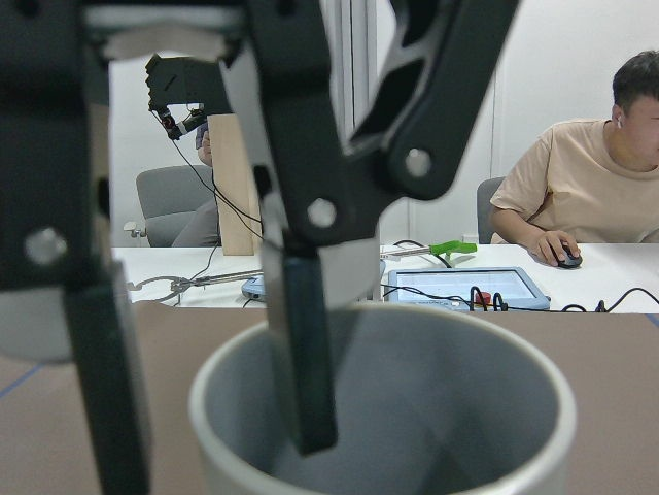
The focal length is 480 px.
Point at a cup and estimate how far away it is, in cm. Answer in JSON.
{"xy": [451, 406], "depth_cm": 15.8}
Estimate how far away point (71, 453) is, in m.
0.444
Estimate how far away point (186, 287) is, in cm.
106.8
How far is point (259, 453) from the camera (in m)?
0.147
